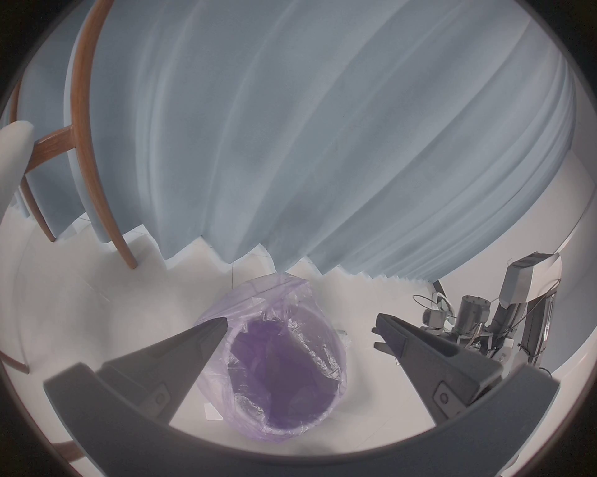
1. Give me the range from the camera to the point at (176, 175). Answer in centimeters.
About 22.7 cm.
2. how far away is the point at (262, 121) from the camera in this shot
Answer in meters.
Roughly 0.219 m from the viewpoint.
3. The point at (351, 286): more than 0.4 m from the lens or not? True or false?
true
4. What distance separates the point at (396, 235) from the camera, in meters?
That's 0.586 m.
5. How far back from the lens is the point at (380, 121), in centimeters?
The camera is 26.8 cm from the point at (380, 121).
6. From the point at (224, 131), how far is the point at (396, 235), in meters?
0.659 m
